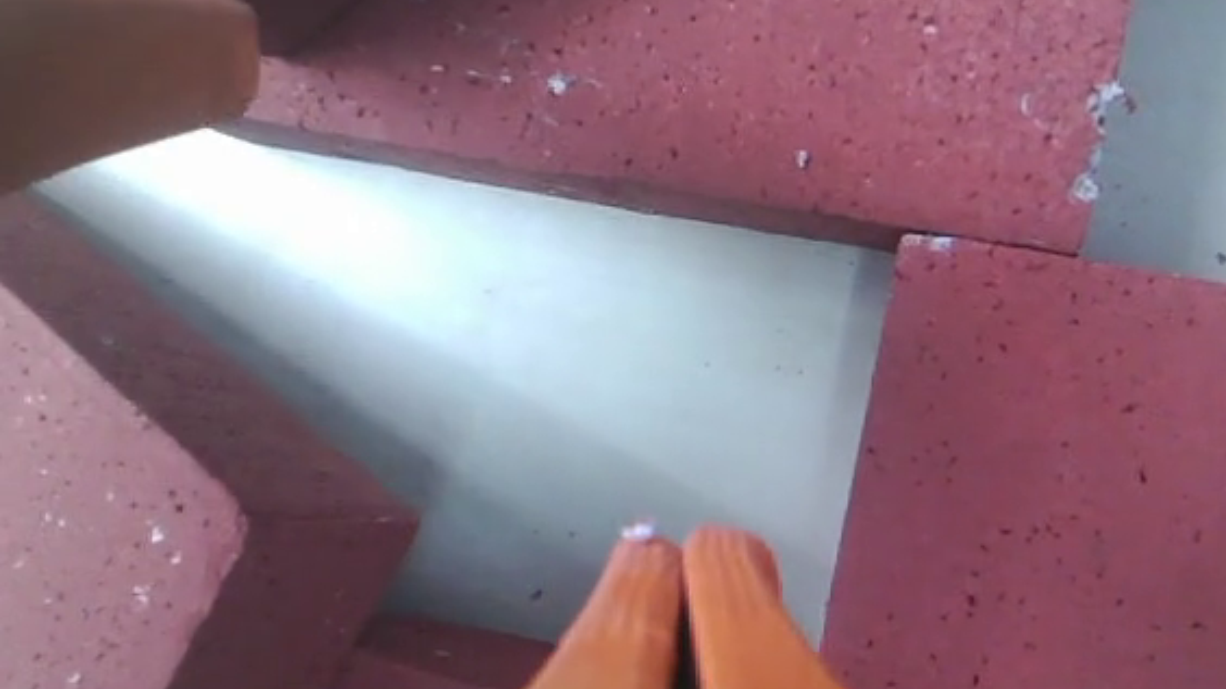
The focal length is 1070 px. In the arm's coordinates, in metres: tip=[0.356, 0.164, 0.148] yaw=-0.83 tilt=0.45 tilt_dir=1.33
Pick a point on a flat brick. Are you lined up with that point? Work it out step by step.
Flat brick: at (1129, 505)
Where the gripper would land: (839, 460)
Offset right in the picture ≈ 0.064 m
Offset up in the picture ≈ -0.001 m
Picture right, in the arm's axes = (cos(yaw), sin(yaw)) = (cos(-0.83), sin(-0.83)) = (0.675, -0.738)
Picture up, in the arm's axes = (-sin(yaw), cos(yaw)) = (0.738, 0.675)
Move = offset right × picture right + offset up × picture up = 0.064 × (0.675, -0.738) + (-0.001) × (0.738, 0.675) = (0.042, -0.048) m
Goal = tip + move = (0.356, 0.164) + (0.042, -0.048) = (0.398, 0.116) m
Length of the move = √(0.042² + (-0.048)²) = 0.064 m
Lined up (within 0.02 m)? 0.064 ≥ 0.02, so no
